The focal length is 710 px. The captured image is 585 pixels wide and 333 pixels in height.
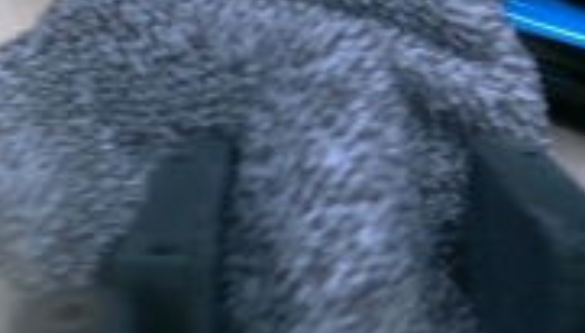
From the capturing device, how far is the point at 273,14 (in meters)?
0.091

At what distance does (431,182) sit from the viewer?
0.295 ft

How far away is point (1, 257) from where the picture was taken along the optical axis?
0.093m

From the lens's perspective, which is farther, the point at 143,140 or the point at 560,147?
the point at 560,147

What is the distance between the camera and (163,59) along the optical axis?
0.094 metres

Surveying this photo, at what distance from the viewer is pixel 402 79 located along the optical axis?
88 millimetres

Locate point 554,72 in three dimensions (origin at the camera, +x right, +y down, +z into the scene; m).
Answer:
(0.048, -0.017, 0.129)

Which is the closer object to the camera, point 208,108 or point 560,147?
point 208,108

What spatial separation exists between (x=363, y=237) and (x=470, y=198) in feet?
0.054

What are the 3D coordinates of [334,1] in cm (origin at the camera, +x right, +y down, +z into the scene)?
(0.6, -2.2, 9.2)

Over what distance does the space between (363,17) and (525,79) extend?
0.076 feet

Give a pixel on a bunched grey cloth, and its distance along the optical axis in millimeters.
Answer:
[298,27], 90 millimeters

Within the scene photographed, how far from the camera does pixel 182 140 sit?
0.094 metres

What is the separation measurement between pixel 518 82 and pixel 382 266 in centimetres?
3.2

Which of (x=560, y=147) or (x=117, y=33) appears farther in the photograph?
(x=560, y=147)

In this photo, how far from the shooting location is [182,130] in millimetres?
94

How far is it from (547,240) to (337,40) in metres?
0.036

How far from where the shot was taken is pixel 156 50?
0.094 metres
